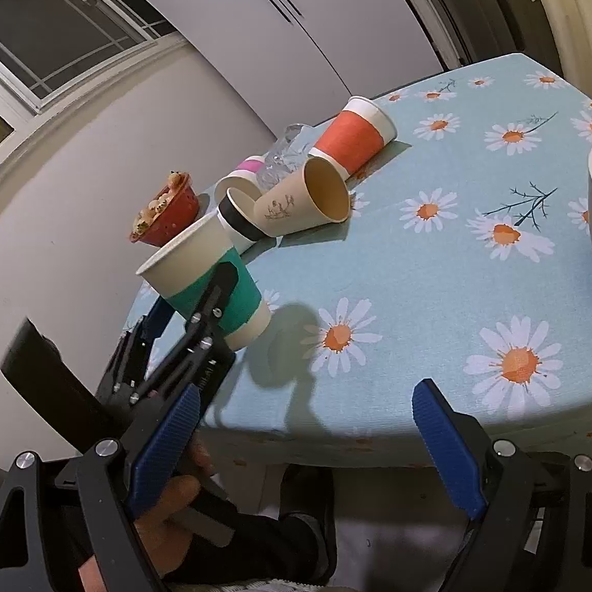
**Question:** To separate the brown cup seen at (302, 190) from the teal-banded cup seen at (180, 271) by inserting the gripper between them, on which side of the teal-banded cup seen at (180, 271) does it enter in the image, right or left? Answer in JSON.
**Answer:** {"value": "right"}

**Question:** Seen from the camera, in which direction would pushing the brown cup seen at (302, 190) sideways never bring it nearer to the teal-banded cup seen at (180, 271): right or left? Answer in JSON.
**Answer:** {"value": "right"}

